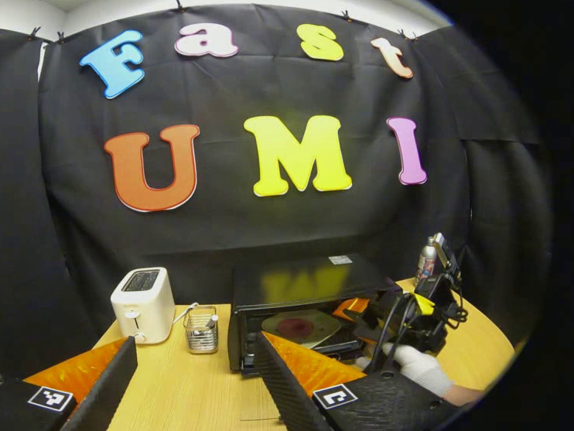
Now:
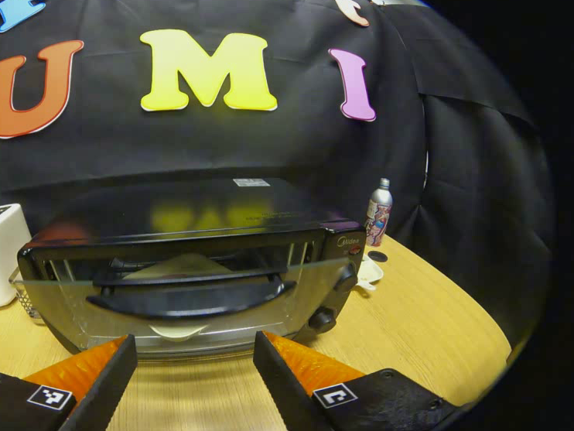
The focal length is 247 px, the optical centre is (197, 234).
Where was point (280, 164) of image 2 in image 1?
[357, 232]
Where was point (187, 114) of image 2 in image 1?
[287, 196]
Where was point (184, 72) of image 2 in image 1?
[282, 159]
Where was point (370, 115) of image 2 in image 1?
[422, 178]
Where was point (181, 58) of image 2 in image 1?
[278, 146]
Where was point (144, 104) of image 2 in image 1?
[256, 191]
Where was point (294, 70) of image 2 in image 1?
[362, 146]
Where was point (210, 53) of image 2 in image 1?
[299, 140]
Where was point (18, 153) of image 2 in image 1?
[153, 224]
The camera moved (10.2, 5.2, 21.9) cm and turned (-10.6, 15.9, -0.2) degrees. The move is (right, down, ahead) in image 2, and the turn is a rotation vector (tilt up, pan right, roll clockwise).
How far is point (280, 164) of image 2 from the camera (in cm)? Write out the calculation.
Match in image 1: (357, 232)
Lens distortion: too large to triangulate
Depth by eye ≈ 58.2 cm
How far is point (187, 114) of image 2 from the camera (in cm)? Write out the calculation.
Match in image 1: (287, 196)
Lens distortion: too large to triangulate
Depth by eye ≈ 50.8 cm
